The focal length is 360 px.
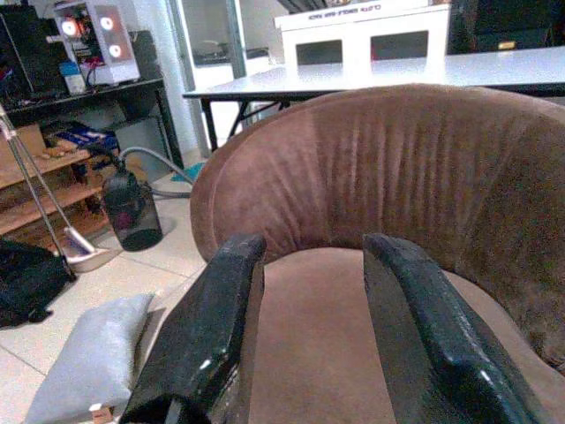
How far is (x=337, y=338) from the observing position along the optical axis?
59.3cm

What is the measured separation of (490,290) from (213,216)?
56.8 cm

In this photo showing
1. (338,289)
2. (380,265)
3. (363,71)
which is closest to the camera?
(380,265)

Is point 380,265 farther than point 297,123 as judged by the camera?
No

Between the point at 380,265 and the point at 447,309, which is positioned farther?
the point at 380,265

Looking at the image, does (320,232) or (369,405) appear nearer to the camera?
(369,405)

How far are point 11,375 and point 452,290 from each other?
141.9 cm

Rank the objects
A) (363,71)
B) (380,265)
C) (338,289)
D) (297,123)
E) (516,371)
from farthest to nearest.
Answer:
(363,71)
(297,123)
(338,289)
(380,265)
(516,371)

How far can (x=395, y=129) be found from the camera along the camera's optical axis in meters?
0.784

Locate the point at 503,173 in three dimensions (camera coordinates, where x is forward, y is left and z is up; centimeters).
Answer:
(64.2, -38.8, 6.9)

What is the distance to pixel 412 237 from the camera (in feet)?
2.548

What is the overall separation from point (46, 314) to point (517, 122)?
1566 millimetres

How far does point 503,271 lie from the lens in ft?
2.064

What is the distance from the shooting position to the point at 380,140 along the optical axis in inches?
31.35

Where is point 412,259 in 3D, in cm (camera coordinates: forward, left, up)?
(8.0, -2.8, -1.1)

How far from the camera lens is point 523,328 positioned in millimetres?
588

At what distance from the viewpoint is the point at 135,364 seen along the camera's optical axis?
1071mm

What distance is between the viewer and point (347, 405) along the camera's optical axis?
19.83 inches

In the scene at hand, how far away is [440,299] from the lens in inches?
2.65

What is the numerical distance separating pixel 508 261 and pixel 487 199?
0.387 ft

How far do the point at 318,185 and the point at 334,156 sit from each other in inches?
3.01

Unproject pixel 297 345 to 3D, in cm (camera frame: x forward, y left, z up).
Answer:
(58.9, -1.6, -21.9)

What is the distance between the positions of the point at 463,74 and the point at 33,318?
1.607m
